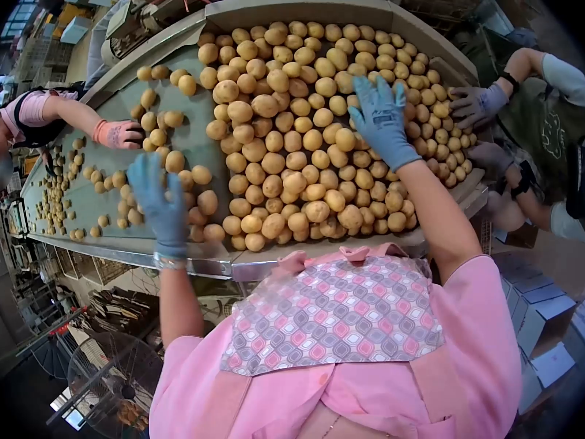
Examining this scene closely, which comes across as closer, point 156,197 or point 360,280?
point 360,280

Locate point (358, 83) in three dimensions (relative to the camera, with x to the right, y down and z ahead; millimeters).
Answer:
(137, -275, 382)

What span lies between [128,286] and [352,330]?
2.75 metres

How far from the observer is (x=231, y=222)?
450 mm

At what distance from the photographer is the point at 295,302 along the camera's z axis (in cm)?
26.0

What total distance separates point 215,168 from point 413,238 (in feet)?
1.53

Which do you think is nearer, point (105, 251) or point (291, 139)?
point (291, 139)

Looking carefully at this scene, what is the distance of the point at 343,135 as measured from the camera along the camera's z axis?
15.99 inches

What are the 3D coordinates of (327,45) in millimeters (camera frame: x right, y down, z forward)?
(83, -385, 381)

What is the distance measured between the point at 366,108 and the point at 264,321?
39.4 centimetres

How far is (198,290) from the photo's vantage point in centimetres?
95.8

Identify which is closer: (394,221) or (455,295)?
(455,295)

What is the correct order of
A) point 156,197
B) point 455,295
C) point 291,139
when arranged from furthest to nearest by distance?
point 291,139
point 156,197
point 455,295

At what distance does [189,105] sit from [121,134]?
0.622ft

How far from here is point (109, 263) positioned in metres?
1.04

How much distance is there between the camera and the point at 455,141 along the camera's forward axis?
451 millimetres

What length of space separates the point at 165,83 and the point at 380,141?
19.62 inches

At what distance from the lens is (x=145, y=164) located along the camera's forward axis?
1.099 feet

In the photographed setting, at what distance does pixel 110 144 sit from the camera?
40.3 centimetres

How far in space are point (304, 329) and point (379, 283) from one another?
0.10 m

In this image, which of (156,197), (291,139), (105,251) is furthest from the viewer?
(105,251)

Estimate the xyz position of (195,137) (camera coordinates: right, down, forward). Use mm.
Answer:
(-204, -175, 424)

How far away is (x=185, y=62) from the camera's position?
1.252 feet
